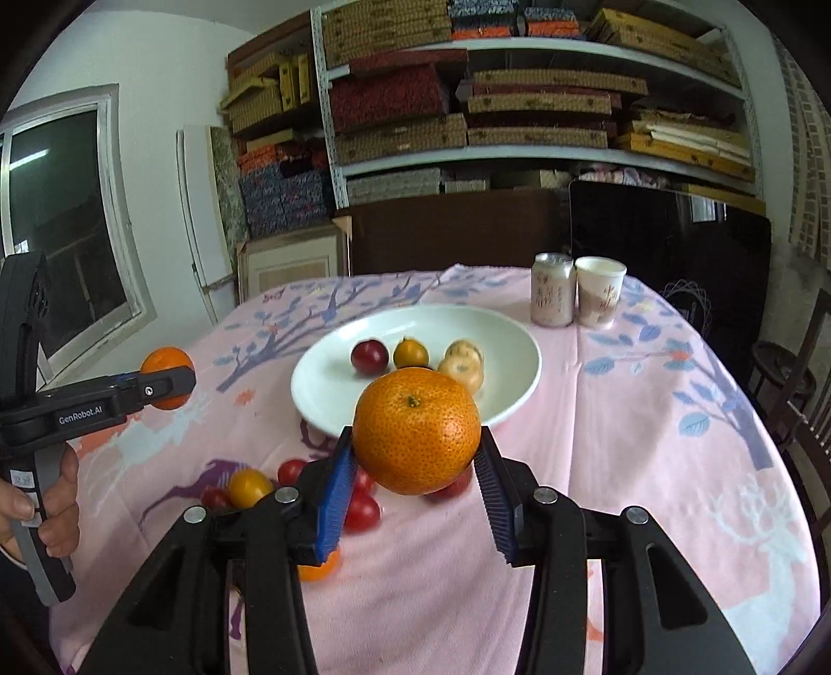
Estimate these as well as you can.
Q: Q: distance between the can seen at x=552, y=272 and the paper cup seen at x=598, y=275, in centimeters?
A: Around 6 centimeters
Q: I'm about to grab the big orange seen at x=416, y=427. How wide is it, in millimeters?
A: Around 41 millimeters
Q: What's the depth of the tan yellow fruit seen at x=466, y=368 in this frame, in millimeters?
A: Around 287 millimeters
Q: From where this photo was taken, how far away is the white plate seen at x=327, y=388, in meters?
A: Around 0.34 meters
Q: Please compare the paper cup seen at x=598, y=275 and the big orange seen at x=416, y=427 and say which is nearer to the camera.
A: The big orange
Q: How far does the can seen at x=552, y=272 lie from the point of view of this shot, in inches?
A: Around 15 inches
